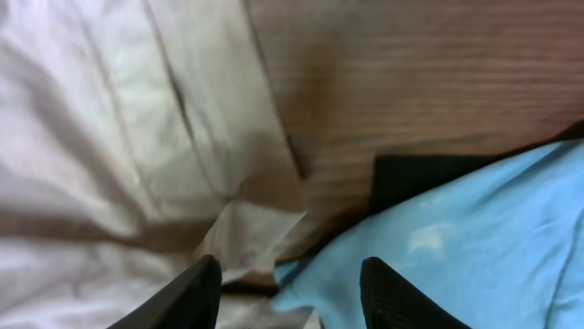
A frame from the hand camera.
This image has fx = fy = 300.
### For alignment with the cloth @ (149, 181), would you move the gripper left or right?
Left, I think.

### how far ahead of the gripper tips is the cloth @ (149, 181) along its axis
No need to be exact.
Roughly 0.07 m ahead of the tips.

